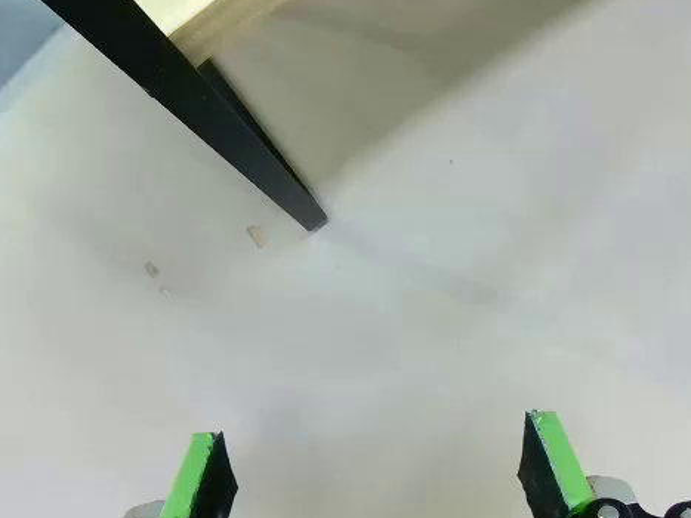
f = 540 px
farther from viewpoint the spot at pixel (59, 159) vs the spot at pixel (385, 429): The spot at pixel (59, 159)
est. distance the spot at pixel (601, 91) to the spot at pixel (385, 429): 19.4 cm
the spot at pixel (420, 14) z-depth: 26.2 cm
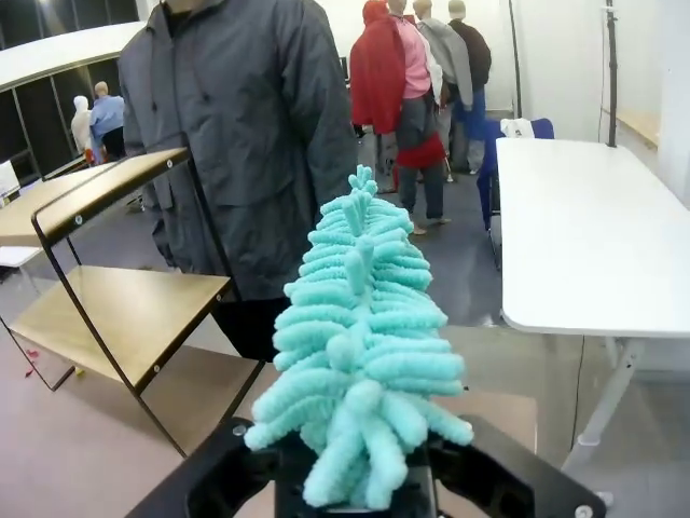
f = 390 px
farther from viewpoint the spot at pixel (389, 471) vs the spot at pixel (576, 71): The spot at pixel (576, 71)
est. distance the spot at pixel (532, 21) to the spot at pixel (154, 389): 349.4 cm
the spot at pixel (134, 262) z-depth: 282.4 cm
